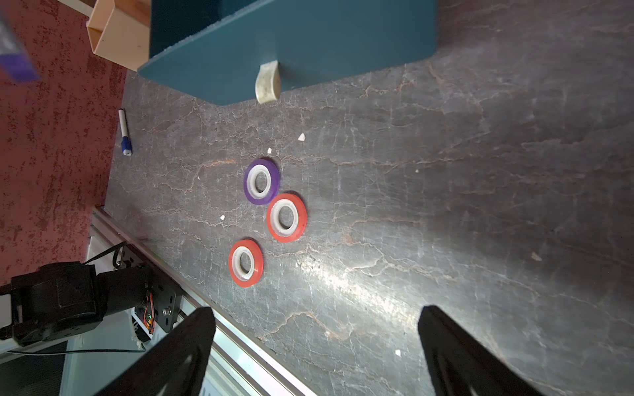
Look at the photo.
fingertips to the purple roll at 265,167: 20.3 cm
